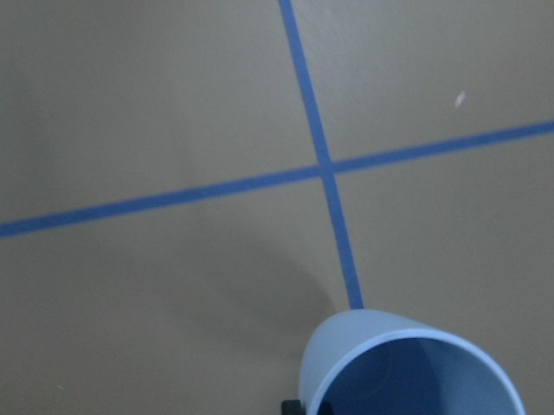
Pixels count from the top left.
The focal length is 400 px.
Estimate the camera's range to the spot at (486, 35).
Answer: The depth is 33.2 cm.
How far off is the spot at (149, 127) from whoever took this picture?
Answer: Looks like 29.7 cm.
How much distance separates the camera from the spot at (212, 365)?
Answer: Its depth is about 27.6 cm.
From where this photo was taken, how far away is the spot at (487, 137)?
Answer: About 31.9 cm.
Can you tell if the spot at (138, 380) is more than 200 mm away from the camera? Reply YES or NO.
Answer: YES.
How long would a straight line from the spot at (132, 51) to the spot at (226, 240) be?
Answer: Around 16.1 cm.
